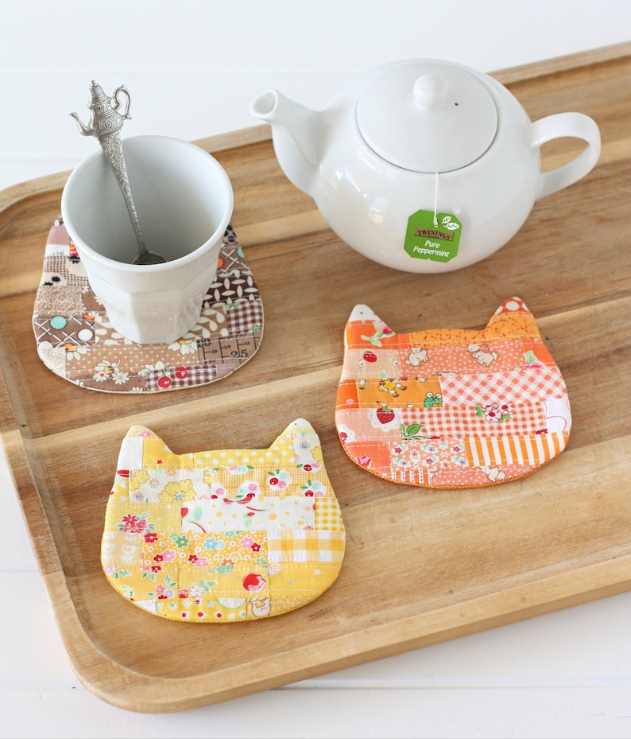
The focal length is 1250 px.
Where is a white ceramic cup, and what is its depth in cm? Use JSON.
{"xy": [166, 227], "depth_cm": 69.2}
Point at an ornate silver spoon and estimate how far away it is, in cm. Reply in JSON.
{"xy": [114, 153], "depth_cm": 63.6}
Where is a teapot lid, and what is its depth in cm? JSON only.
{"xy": [427, 115], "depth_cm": 63.9}
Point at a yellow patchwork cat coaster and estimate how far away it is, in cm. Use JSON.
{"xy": [222, 529], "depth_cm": 63.3}
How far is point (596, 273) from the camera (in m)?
0.726
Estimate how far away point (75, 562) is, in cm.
62.8
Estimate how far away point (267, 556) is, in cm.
62.7
